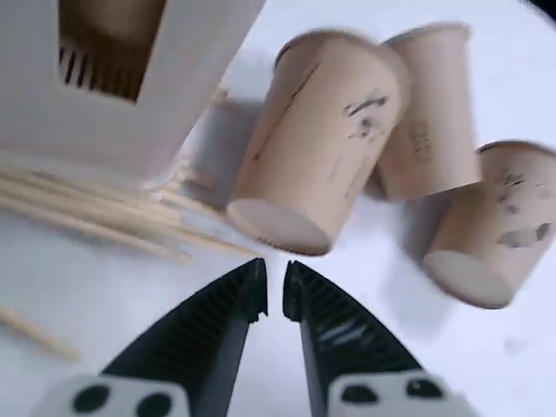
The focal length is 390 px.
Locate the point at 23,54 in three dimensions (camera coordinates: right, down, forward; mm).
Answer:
(-70, -41, 104)

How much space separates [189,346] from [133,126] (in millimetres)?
83

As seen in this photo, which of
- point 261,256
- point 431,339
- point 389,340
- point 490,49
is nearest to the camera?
point 389,340

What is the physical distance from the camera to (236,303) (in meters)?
0.108

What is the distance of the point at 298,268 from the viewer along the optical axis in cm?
12.5

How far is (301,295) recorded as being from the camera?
0.367 ft

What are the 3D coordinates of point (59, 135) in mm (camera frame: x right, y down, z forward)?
(-82, -27, 141)

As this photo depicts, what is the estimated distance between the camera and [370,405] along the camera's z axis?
2.80 inches

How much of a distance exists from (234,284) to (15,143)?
103 mm

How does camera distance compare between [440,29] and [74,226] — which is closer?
[74,226]

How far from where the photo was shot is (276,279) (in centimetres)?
21.1

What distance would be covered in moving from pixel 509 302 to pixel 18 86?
0.823 feet

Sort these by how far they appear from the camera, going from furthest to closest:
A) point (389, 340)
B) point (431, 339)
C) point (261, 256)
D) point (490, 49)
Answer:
point (490, 49) > point (431, 339) > point (261, 256) > point (389, 340)

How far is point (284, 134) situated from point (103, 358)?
0.122 meters

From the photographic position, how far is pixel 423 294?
25.2 centimetres

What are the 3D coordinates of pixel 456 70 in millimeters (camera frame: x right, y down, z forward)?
(94, -76, 218)

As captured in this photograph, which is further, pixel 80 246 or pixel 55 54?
pixel 80 246

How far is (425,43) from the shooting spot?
0.211 meters

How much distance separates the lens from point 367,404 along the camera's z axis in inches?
2.80

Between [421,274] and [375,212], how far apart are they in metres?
0.051

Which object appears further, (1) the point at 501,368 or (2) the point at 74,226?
(1) the point at 501,368

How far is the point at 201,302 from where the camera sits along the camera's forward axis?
0.108 metres

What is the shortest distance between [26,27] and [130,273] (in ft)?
0.369
